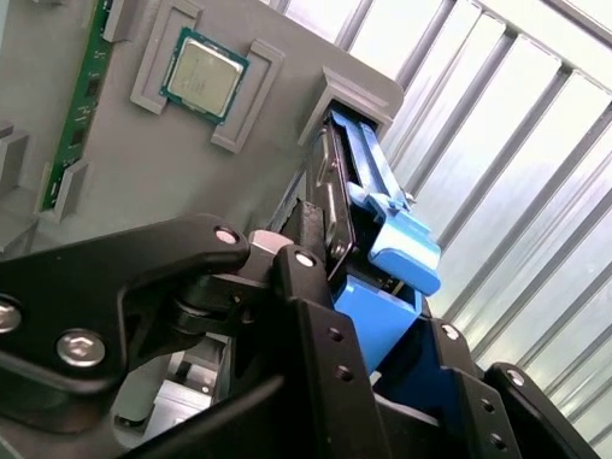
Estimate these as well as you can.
Could you tell me the width of the processor chip @ column 204, row 77 (centimeters)? Just the number. 3.6
Tell me the distance from the viewpoint to the processor chip @ column 204, row 77. Give it in centimeters. Just the number. 25.0
